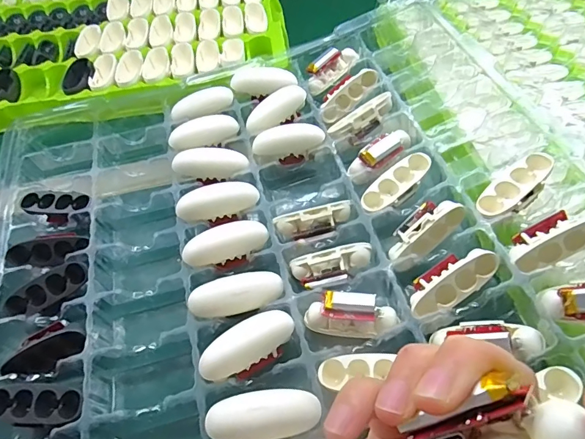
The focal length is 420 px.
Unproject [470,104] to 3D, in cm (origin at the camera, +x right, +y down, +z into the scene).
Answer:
(17.9, -11.5, 41.5)

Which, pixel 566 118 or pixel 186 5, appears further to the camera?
pixel 186 5

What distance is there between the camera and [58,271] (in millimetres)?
317

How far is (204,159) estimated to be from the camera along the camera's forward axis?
0.372 m

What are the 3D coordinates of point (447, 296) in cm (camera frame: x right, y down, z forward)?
(10.4, 5.2, 27.8)

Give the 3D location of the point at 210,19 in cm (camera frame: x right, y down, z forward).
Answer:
(-11.0, -26.7, 55.6)

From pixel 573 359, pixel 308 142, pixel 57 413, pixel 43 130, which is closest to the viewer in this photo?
pixel 573 359

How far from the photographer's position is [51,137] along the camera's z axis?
1.477 feet

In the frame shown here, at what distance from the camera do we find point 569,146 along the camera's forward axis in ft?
1.238

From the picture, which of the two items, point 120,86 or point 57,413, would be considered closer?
point 57,413

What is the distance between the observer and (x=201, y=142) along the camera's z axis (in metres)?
0.398

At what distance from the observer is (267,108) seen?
1.323 ft

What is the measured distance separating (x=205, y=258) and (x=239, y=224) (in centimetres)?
3.6

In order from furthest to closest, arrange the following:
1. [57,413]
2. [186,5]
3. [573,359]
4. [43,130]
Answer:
[186,5]
[43,130]
[57,413]
[573,359]

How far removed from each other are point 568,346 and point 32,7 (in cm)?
74.9

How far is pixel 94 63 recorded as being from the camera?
1.658ft

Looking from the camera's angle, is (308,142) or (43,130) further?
(43,130)

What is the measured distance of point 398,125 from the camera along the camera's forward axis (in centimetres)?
37.1

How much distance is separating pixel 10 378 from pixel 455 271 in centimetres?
30.3

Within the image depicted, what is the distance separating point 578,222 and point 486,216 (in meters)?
0.053

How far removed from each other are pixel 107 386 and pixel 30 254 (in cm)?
13.1

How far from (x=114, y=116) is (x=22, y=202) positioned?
0.471ft

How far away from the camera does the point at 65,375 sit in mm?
294
